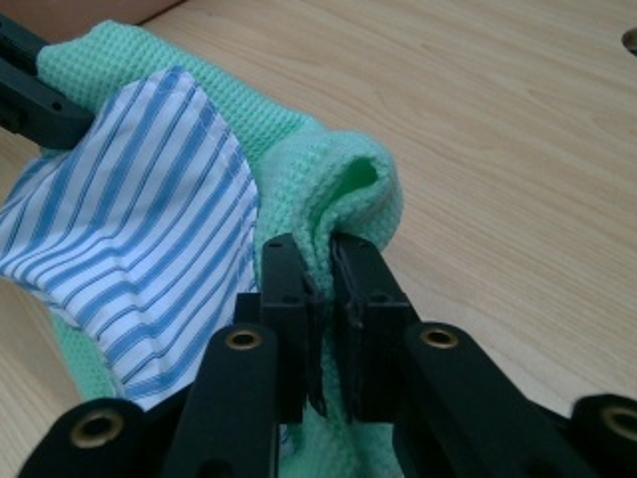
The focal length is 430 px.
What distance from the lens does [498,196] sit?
22.8cm

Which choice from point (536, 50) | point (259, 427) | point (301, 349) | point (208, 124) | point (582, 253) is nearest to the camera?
point (259, 427)

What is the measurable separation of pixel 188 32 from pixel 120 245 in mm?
236

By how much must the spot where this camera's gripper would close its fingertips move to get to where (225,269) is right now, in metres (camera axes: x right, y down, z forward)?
(-0.026, 0.002, 0.011)

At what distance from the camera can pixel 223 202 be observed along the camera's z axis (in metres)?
0.13

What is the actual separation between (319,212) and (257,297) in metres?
0.03

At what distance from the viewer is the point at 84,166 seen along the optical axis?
123 mm

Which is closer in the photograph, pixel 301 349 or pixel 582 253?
pixel 301 349

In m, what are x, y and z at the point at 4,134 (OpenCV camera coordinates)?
(-0.186, -0.062, 0.240)

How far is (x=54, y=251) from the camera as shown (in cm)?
11.7

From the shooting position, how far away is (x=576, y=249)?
21.0cm

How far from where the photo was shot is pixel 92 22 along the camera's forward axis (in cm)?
28.0

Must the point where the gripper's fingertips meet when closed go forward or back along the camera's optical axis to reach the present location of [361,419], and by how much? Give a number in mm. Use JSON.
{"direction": "back", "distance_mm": 36}

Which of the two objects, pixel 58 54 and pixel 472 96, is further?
pixel 472 96

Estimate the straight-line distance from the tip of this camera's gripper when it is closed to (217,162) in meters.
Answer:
0.04

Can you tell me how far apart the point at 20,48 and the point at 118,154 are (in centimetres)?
5.5

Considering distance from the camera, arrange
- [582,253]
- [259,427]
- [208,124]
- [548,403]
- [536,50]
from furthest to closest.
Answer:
[536,50]
[582,253]
[548,403]
[208,124]
[259,427]

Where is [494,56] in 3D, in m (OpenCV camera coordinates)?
(0.116, -0.122, 0.299)

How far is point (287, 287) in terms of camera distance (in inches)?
3.12

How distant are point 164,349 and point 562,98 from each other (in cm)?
27.6

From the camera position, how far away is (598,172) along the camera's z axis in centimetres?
24.0

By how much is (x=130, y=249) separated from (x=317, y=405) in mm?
76

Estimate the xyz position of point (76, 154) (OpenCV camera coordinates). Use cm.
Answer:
(-7.3, -2.6, 12.5)

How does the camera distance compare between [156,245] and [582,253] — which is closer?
[156,245]

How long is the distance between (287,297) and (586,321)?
0.536 feet

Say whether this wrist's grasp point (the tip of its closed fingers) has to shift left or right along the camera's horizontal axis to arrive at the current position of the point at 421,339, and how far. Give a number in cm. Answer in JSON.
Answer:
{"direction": "right", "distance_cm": 1.7}

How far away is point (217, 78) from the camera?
13.5 centimetres
